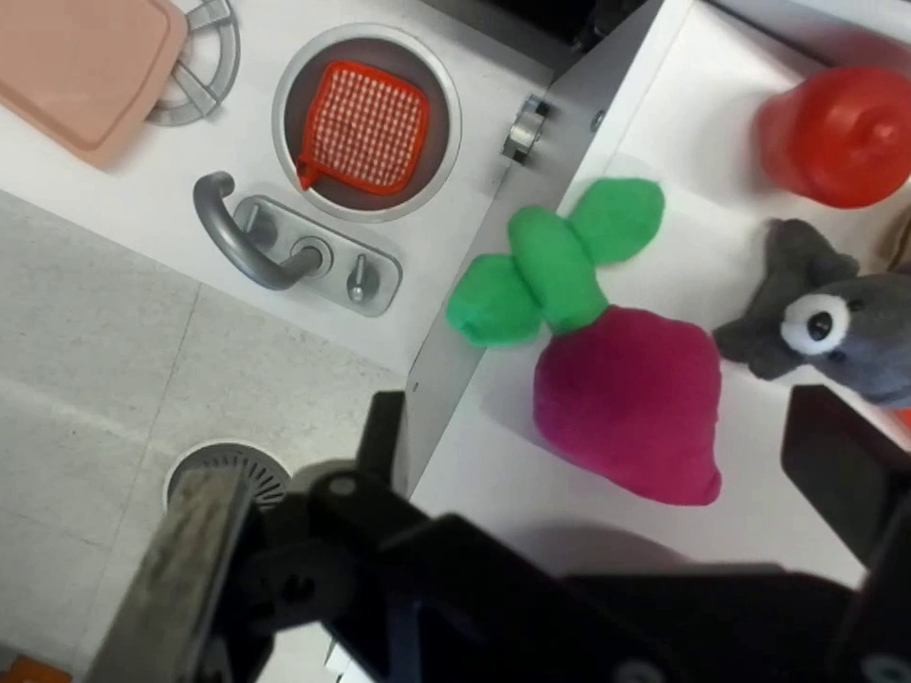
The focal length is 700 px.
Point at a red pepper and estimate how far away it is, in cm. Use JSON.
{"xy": [850, 138], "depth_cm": 19.3}
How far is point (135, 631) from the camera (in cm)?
8.4
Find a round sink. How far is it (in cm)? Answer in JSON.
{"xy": [433, 156], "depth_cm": 63.8}
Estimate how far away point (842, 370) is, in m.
0.208
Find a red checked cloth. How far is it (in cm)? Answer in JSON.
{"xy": [371, 124], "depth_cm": 63.9}
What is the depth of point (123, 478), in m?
1.202
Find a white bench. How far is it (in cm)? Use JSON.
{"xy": [484, 454], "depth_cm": 26.5}
